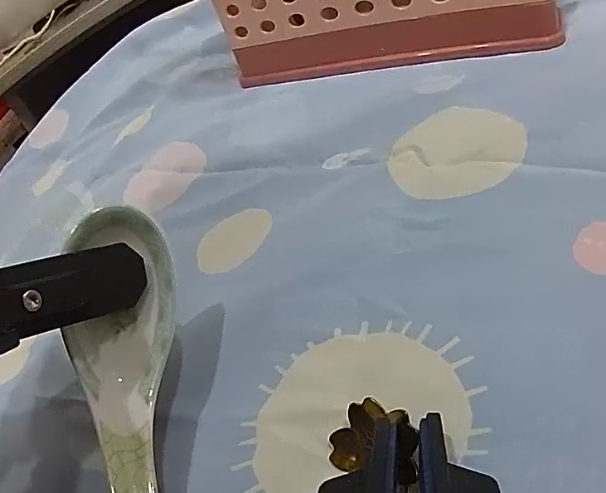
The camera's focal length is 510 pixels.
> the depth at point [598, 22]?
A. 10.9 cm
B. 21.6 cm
B
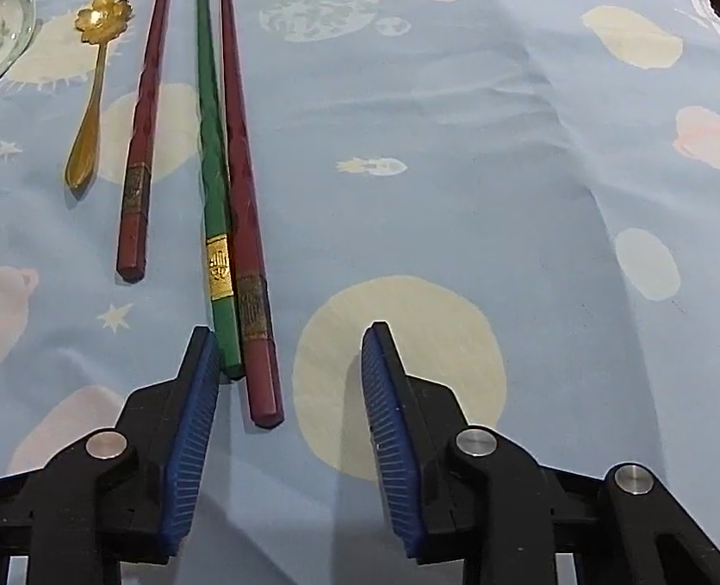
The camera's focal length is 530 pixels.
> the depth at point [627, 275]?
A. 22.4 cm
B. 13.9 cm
B
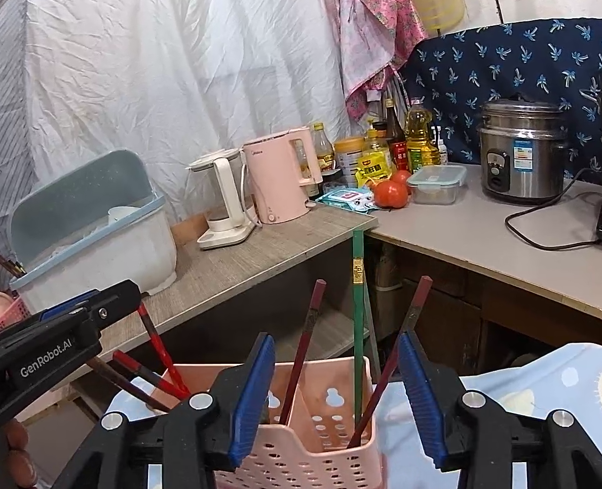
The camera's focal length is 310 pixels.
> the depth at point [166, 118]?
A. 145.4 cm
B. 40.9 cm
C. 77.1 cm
C
